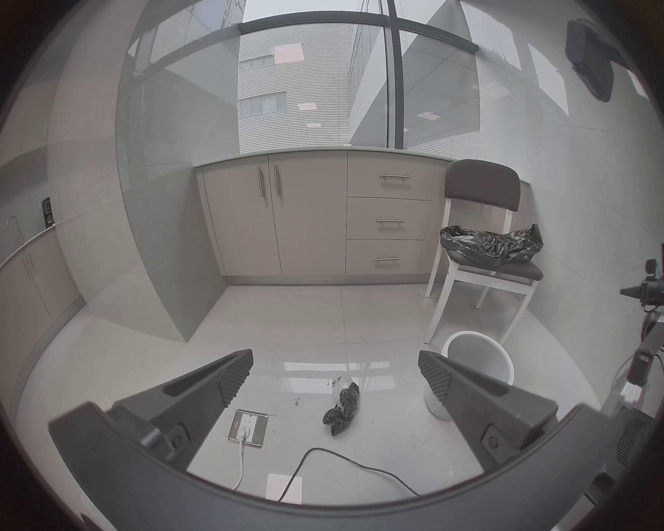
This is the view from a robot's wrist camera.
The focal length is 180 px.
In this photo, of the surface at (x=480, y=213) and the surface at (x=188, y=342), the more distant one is the surface at (x=480, y=213).
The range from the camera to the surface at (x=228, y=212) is 33.4 inches.
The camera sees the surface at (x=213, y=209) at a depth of 32.8 inches.
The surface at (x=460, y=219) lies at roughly 34.7 inches from the camera.
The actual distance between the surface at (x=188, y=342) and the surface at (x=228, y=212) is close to 27.6 inches.
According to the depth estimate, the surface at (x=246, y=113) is 39.7 inches from the camera.
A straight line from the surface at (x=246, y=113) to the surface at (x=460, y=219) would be 65.1 inches long.
